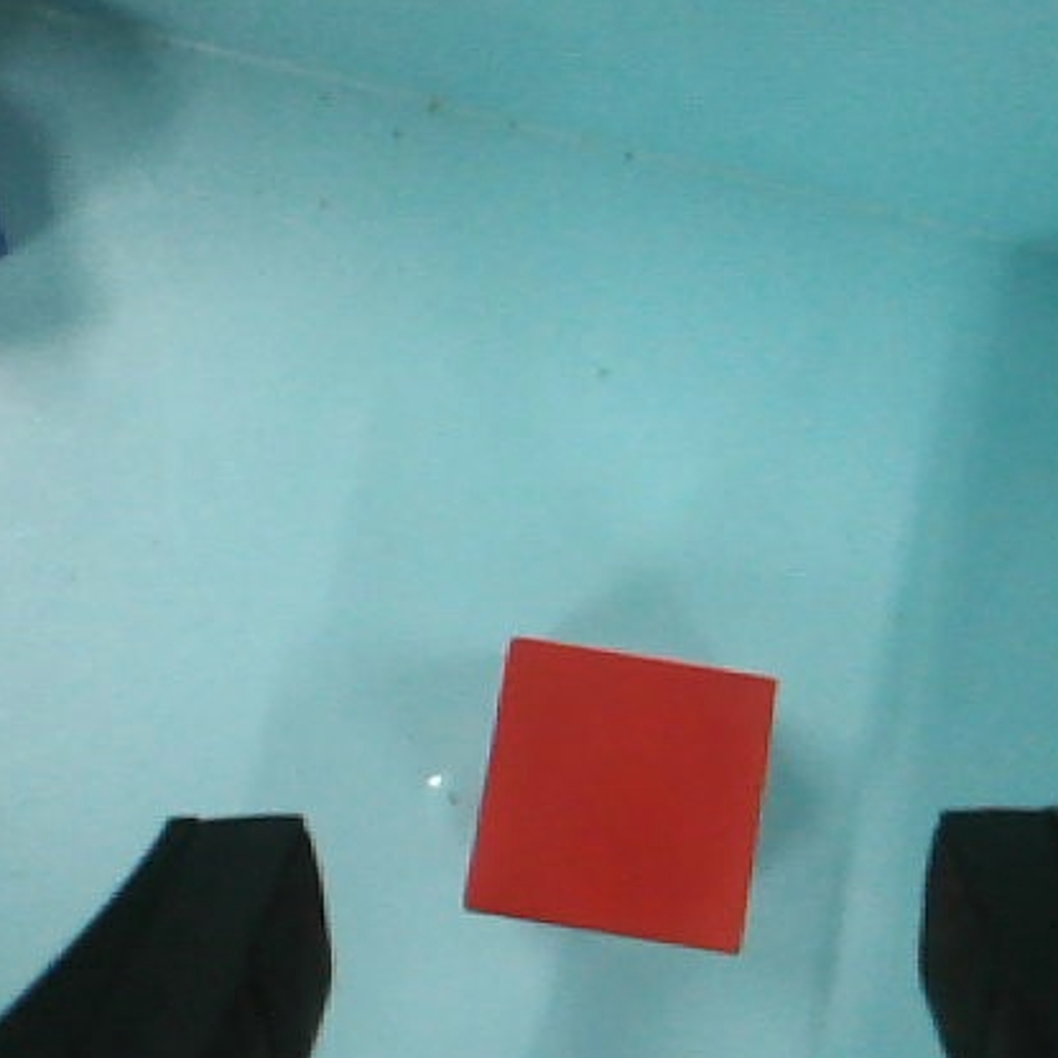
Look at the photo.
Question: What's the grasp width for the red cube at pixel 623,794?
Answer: 35 millimeters

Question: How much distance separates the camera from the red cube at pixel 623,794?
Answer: 158 millimeters

